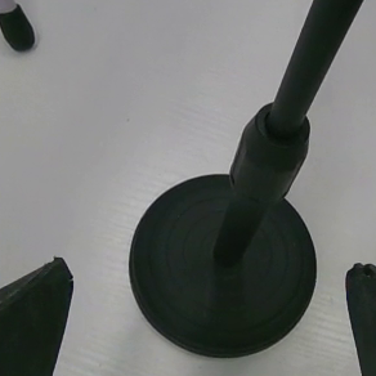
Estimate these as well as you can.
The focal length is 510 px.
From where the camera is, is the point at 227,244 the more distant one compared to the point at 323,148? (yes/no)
No.
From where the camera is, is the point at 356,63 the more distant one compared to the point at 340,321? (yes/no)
Yes.
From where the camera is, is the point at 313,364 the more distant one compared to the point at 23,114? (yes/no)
No.
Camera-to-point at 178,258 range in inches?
Roughly 11.4 inches.
